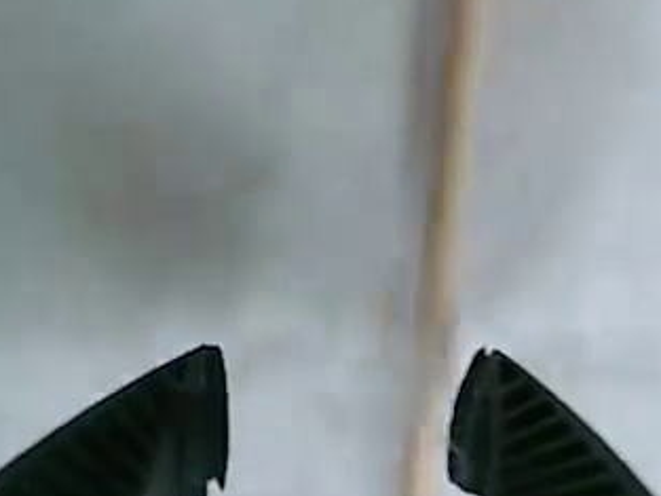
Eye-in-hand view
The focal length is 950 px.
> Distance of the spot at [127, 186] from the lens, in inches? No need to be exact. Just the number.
6
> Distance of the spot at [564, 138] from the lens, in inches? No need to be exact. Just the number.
6
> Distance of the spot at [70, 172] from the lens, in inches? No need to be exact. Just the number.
6
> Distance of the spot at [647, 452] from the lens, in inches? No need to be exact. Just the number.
7
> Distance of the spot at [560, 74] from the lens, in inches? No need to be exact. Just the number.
6
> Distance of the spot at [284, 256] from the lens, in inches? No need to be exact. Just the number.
6
